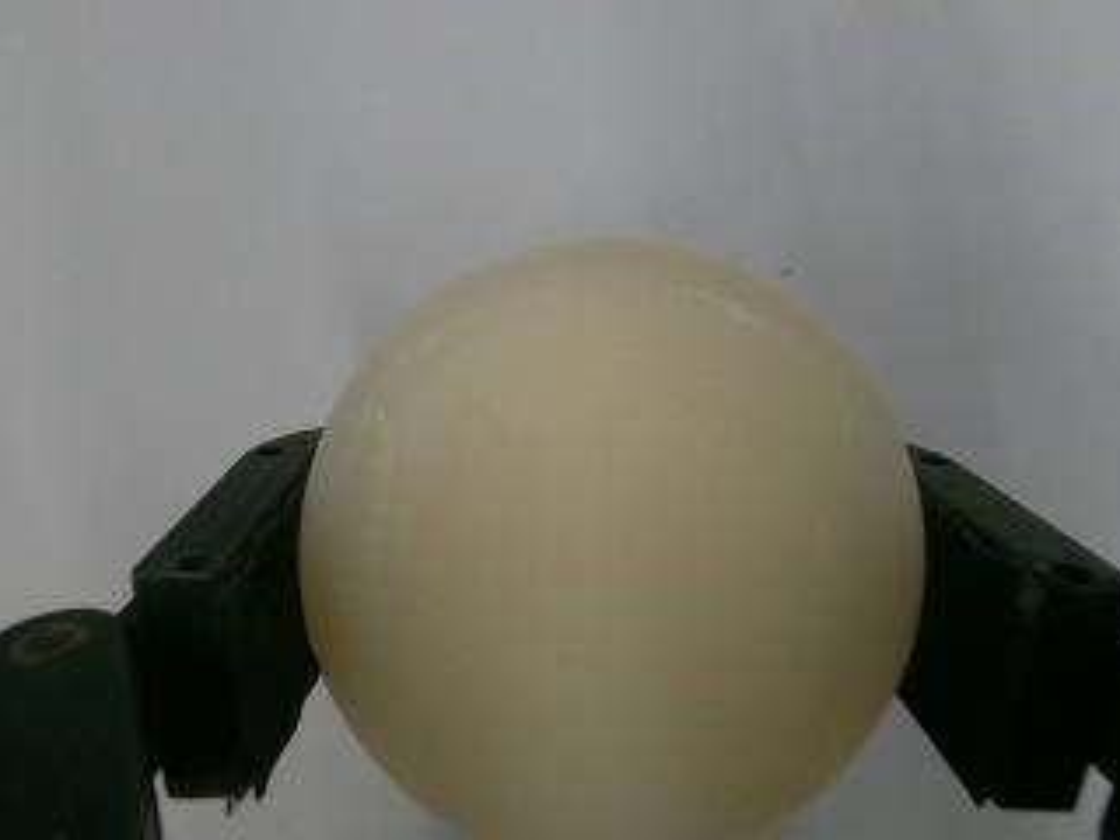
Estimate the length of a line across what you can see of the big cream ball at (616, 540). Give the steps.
Real span ≈ 6.1 cm
Opposite edges: (302, 540), (922, 540)
Span in pixels = 922 − 302 = 620 px
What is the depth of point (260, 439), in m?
0.128
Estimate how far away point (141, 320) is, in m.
0.130
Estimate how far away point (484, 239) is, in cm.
12.8
